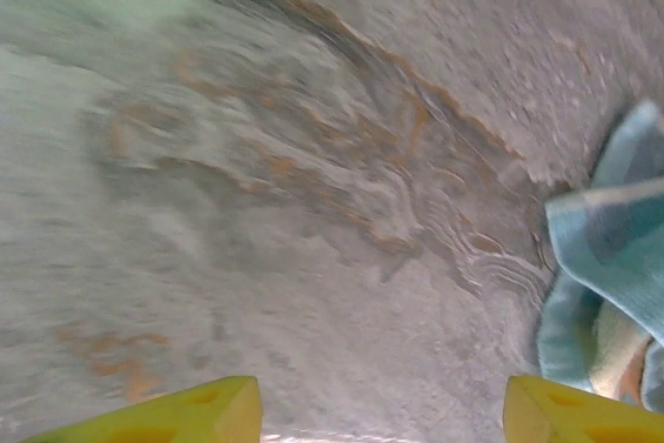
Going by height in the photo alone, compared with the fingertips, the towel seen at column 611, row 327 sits higher.
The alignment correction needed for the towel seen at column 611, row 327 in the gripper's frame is 9.4 cm to the right and 4.5 cm down.
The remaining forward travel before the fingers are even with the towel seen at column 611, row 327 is 8.3 cm.
